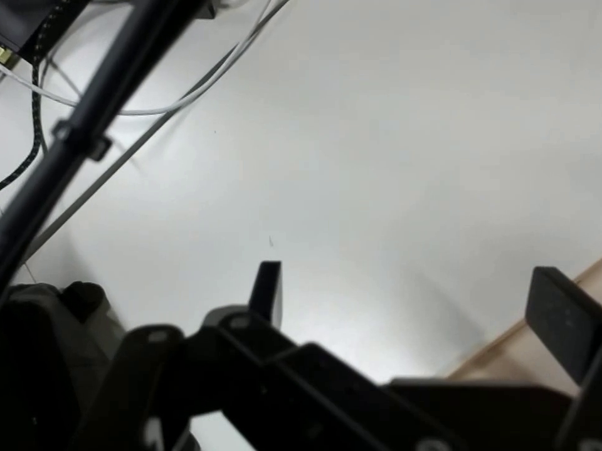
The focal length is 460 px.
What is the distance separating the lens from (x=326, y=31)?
45.5 cm

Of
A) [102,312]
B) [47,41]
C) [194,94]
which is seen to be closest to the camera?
[102,312]

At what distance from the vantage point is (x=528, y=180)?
34.1 cm

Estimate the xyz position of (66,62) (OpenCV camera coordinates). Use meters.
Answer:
(-0.287, -0.201, 0.580)

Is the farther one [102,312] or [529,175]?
[102,312]

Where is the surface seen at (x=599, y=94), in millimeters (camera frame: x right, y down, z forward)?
(228, -100, 342)

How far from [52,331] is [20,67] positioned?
411 mm

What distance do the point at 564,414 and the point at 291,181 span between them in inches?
13.51

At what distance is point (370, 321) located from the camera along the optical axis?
35.1cm

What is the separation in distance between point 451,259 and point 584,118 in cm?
14.7

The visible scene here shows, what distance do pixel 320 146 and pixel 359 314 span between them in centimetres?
15.5

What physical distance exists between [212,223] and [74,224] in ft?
0.54

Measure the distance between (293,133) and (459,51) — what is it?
0.536 ft

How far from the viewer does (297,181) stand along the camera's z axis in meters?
0.41

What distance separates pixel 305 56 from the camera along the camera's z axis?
1.492ft

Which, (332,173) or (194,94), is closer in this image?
(332,173)

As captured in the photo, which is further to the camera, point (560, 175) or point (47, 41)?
point (47, 41)

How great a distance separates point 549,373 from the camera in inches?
11.62

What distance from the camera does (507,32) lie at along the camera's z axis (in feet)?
1.26

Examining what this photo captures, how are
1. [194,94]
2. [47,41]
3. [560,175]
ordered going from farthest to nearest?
[47,41]
[194,94]
[560,175]

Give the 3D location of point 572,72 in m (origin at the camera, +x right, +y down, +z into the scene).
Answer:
(0.214, -0.121, 0.355)

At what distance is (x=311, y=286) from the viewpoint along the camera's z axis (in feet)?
1.24

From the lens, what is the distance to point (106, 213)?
0.48 meters
